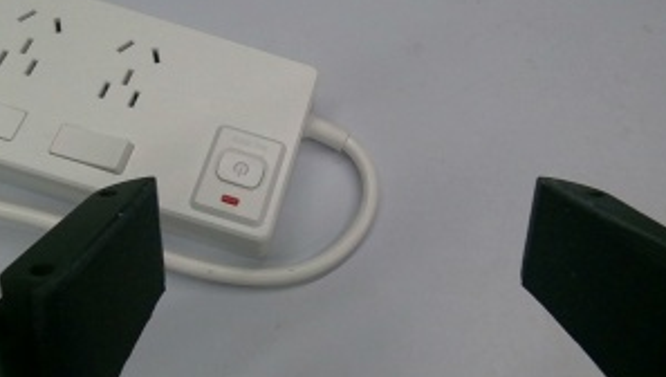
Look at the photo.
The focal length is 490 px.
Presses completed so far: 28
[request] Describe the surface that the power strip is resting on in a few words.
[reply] a plain, smooth grey surface
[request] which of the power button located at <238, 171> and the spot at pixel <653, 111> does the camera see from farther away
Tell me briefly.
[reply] It would be the spot at pixel <653, 111>.
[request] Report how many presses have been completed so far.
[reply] 28 presses
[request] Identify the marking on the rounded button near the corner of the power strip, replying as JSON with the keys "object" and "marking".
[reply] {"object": "button", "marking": "power symbol"}
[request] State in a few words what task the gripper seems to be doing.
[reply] approaching a power strip, perhaps to handle it
